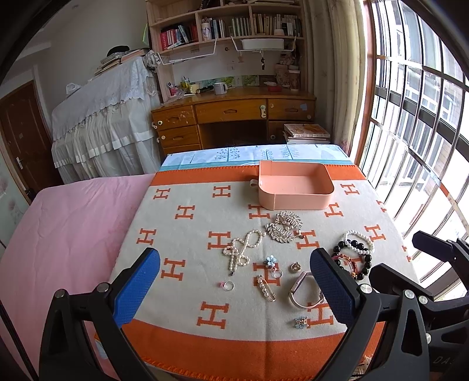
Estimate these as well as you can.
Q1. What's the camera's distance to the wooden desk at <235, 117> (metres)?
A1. 1.15 m

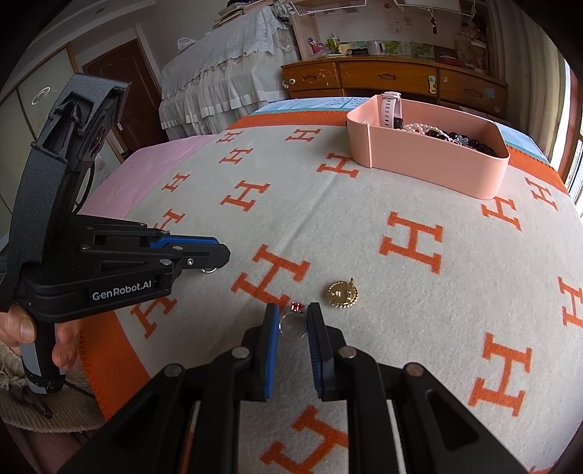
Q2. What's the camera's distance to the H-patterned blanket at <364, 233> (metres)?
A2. 0.16 m

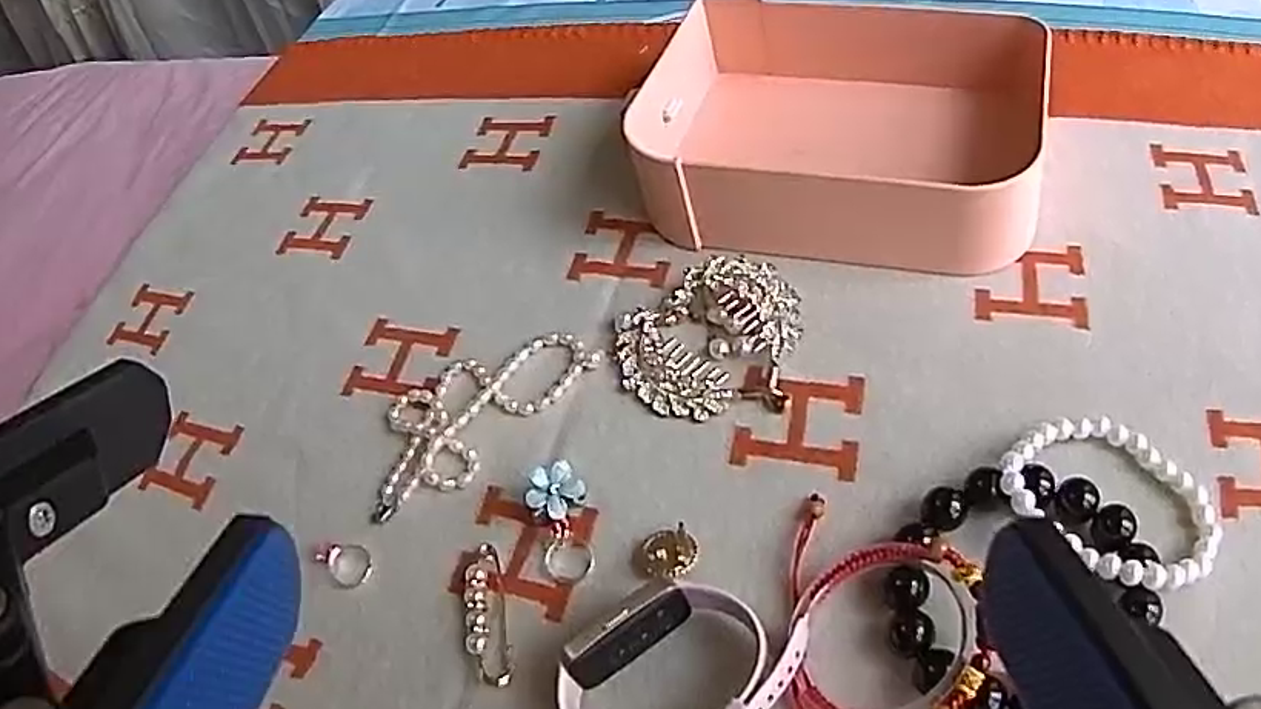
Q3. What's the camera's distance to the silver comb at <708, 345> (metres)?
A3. 0.37 m

